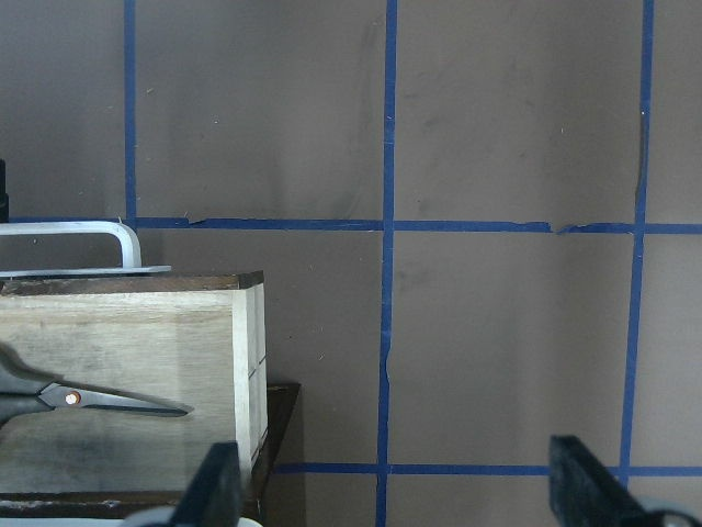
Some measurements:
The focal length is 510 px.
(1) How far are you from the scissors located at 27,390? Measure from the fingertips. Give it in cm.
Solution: About 30.8 centimetres.
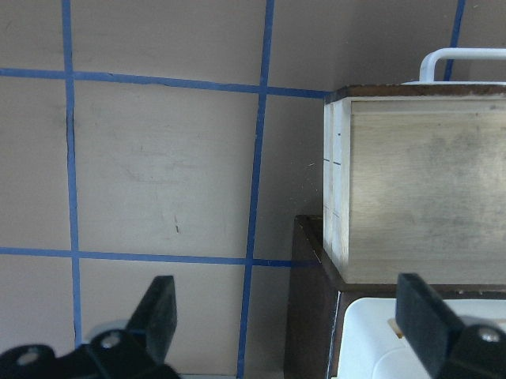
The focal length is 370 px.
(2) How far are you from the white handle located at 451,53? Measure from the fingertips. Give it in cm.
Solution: About 28.6 centimetres.
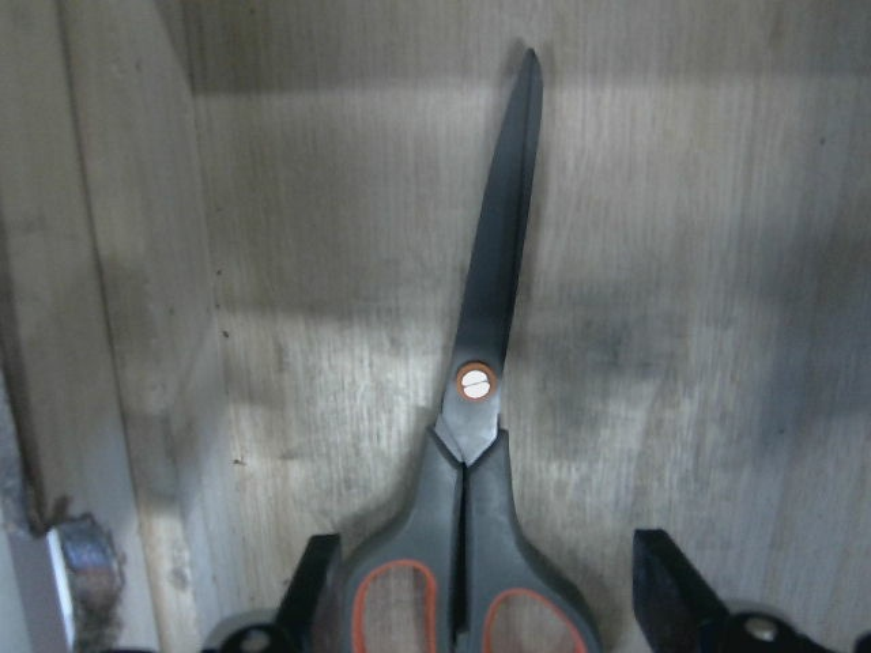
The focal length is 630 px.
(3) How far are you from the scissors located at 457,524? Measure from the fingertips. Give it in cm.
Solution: About 2.0 centimetres.
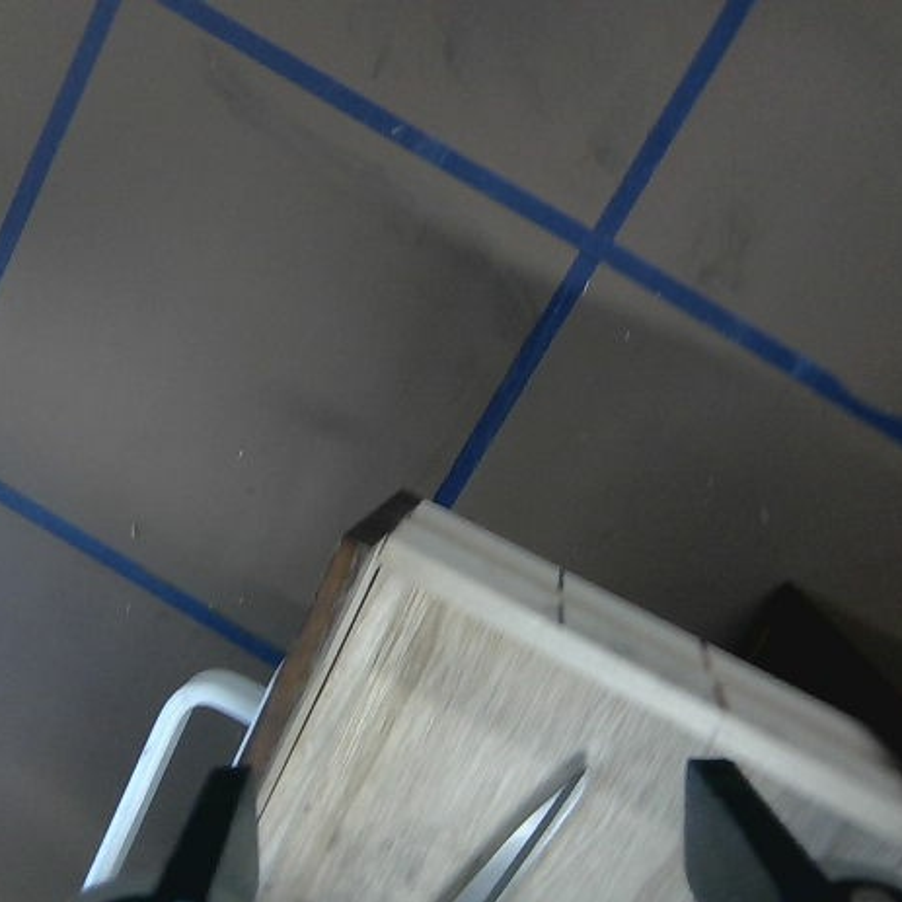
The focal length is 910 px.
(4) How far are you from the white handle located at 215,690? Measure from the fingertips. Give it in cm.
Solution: About 15.7 centimetres.
